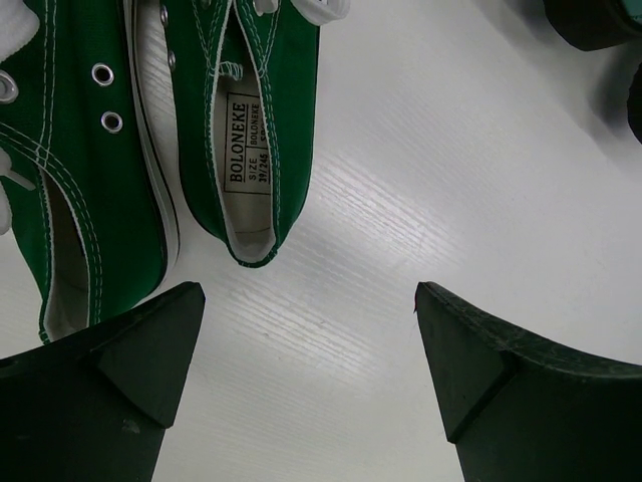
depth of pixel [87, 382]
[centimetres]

about 7.9 cm

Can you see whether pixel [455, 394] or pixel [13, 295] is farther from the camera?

pixel [13, 295]

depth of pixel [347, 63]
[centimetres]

about 22.6 cm

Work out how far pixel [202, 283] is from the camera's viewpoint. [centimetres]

about 23.4 cm

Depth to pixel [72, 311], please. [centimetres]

about 16.1 cm

